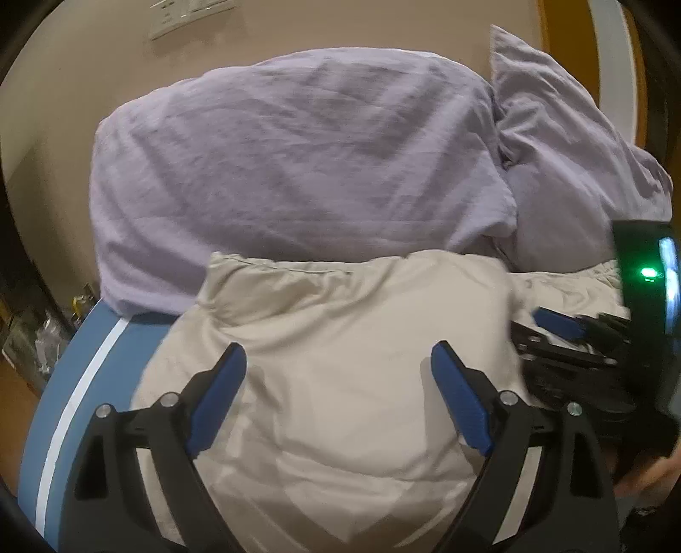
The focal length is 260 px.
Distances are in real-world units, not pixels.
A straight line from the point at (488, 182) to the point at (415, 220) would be 0.111 m long.
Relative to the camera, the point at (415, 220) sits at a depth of 0.261 m.
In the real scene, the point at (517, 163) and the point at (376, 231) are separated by 0.216 m, point to point.
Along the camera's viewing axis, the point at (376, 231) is 0.263 m out.
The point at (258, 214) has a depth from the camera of 0.249 m.
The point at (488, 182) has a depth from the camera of 0.259 m.
